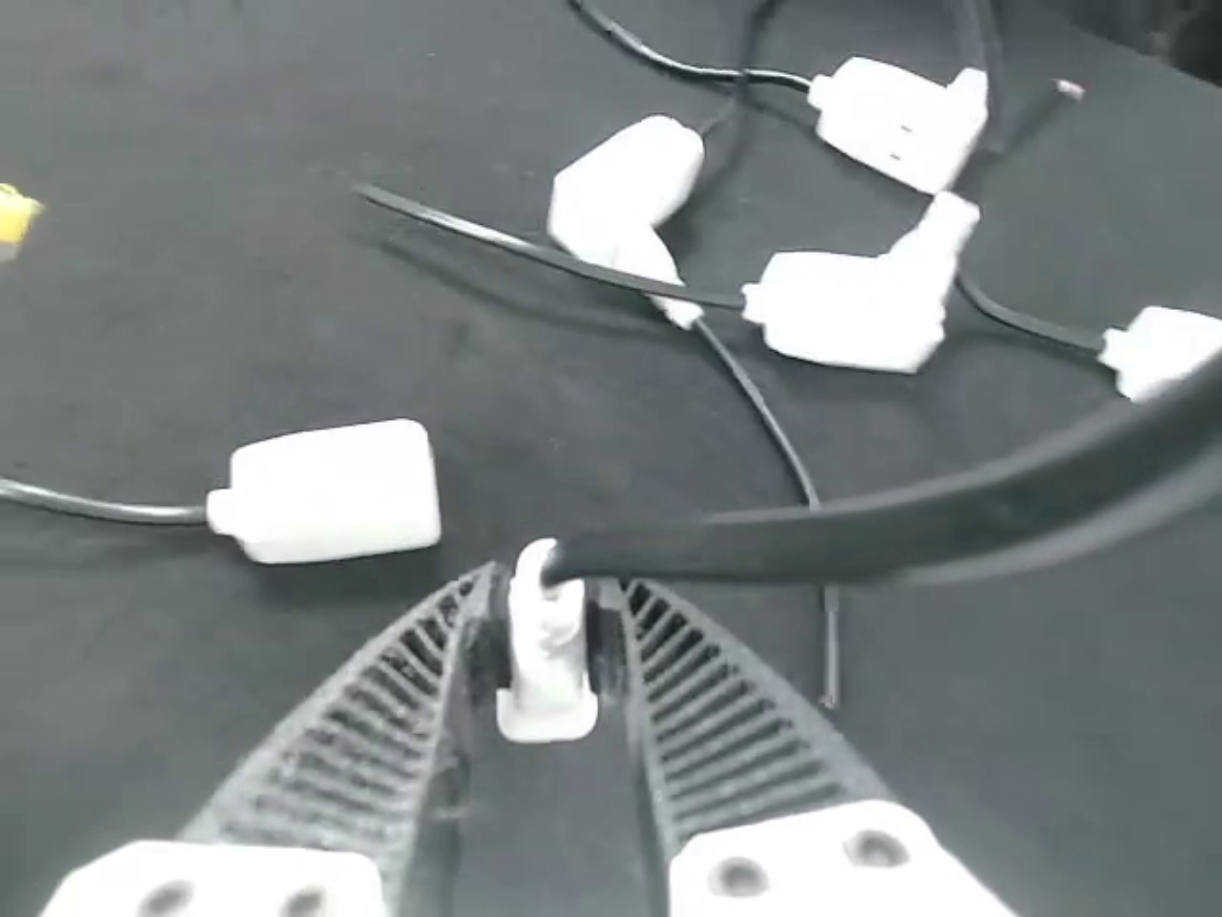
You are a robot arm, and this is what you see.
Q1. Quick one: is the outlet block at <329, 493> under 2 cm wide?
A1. No.

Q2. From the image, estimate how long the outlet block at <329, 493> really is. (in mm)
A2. 57 mm.

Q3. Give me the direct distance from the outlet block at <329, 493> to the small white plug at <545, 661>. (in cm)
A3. 10.9 cm.

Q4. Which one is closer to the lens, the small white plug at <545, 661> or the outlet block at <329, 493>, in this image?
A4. The small white plug.

